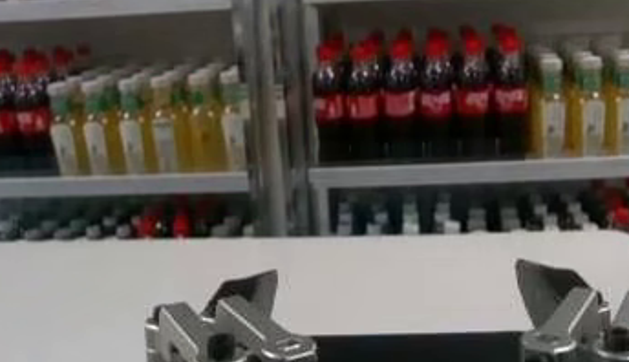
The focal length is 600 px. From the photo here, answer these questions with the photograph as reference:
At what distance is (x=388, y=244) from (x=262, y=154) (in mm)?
512

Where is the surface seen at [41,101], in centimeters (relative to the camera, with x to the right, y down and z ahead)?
(-55.6, -16.6, 129.4)

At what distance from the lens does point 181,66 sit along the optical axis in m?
1.321

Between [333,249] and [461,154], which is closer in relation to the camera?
[333,249]

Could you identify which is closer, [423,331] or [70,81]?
[423,331]

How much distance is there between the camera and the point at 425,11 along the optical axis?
54.33 inches

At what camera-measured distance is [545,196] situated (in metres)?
1.323

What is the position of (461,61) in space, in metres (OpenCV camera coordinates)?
(0.292, -0.236, 1.145)

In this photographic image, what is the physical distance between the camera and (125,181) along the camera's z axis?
4.138 ft

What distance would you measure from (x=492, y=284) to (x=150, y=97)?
928 mm

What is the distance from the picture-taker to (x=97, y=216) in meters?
1.519

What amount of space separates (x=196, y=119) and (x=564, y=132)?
28.63 inches

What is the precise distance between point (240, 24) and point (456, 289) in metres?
0.677

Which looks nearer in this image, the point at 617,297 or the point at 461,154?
the point at 617,297

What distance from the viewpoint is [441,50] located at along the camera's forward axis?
113.1 centimetres

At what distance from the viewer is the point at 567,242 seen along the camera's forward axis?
59.4cm

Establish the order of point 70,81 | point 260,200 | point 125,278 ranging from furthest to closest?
1. point 70,81
2. point 260,200
3. point 125,278

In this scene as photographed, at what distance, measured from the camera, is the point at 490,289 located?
1.709 feet

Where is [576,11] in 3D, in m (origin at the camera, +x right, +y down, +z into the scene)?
(0.622, -0.400, 1.334)

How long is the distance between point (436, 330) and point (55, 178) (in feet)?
3.415

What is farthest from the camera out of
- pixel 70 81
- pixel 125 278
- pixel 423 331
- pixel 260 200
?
pixel 70 81

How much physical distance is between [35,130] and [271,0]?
1.961 feet

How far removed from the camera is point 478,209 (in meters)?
1.291
